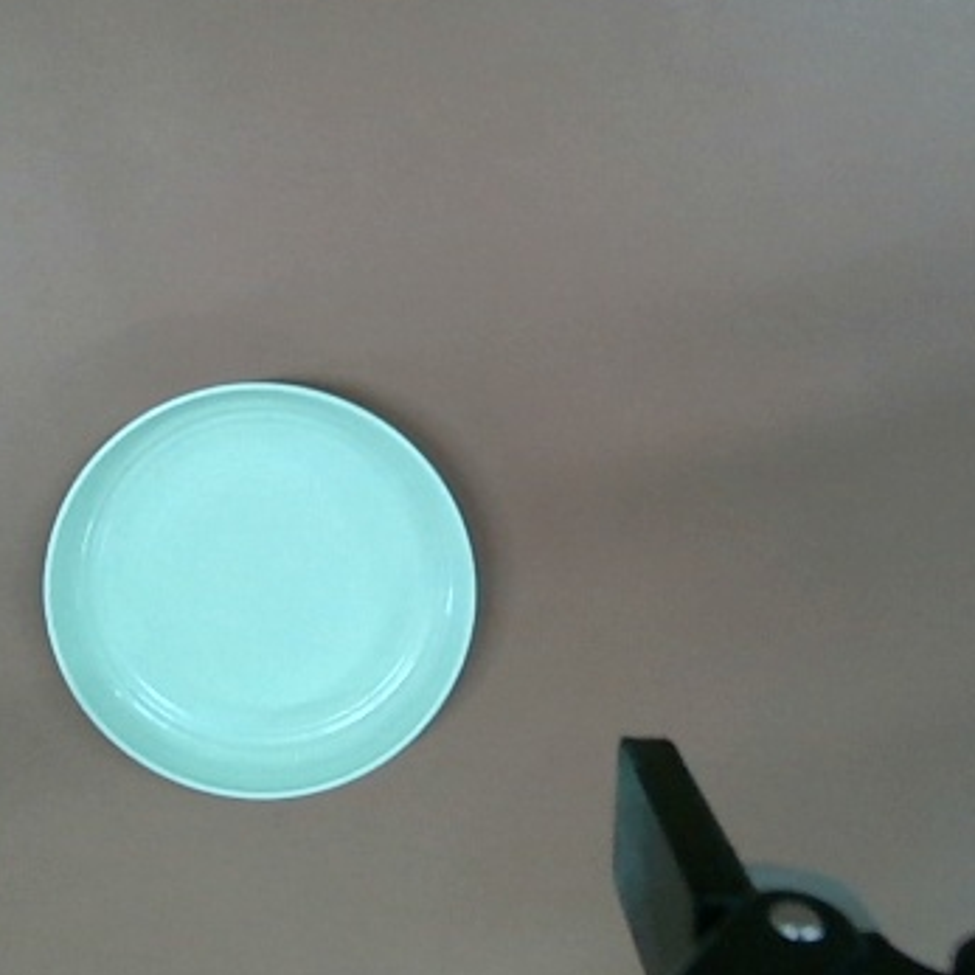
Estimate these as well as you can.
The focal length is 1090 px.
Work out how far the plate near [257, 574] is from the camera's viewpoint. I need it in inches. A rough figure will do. Around 20 in
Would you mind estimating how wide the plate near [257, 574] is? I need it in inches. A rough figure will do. Around 8 in
